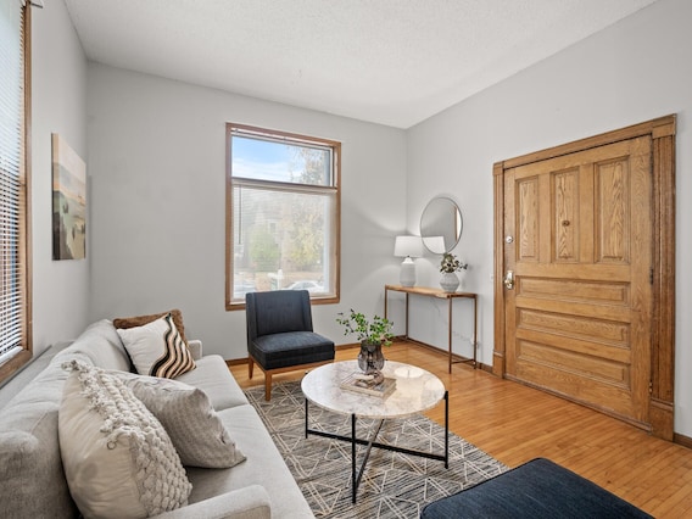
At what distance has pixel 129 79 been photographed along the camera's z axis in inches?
129

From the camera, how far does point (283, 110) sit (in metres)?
3.98

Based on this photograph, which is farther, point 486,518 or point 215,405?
point 215,405

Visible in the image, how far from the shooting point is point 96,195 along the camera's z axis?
316 cm

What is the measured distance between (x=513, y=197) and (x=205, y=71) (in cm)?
308

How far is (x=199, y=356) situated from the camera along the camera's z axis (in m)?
2.65

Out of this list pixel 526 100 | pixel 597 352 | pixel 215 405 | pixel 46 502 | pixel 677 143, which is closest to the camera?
pixel 46 502

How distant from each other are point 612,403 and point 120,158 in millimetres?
4492

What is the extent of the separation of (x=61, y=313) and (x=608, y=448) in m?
3.52

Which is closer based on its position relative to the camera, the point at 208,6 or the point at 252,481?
the point at 252,481

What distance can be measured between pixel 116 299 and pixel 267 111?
2.41 meters

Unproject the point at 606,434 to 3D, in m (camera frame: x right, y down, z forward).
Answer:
(1.73, 1.16, 2.41)

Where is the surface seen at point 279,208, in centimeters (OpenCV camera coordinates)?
(-75, -57, 404)

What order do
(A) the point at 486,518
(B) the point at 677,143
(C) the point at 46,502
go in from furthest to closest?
(B) the point at 677,143 → (A) the point at 486,518 → (C) the point at 46,502

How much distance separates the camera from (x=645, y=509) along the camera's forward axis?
171 centimetres

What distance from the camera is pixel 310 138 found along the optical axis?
414 cm

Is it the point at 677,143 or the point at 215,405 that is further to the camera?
the point at 677,143

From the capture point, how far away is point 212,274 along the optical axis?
363cm

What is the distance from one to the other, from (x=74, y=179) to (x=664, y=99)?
13.2 feet

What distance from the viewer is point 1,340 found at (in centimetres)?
146

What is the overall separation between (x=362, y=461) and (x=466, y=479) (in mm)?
549

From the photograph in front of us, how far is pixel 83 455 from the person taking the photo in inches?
33.1

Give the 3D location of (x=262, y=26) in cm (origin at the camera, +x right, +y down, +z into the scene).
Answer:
(-62, -173, 265)
